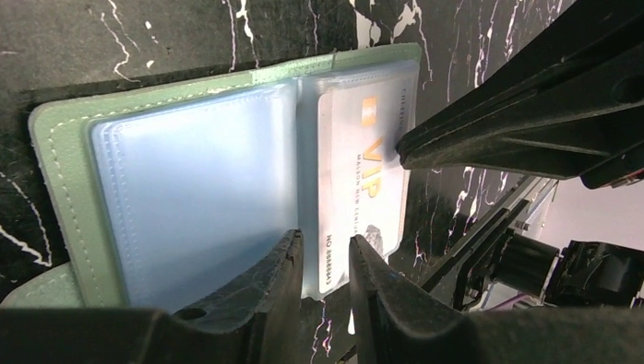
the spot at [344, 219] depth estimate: 16 cm
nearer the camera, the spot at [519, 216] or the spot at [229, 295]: the spot at [229, 295]
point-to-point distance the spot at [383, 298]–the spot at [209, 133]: 7 cm
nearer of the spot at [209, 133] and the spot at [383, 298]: the spot at [383, 298]
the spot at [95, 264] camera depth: 10 cm
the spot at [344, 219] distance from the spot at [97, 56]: 10 cm
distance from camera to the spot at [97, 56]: 9 cm
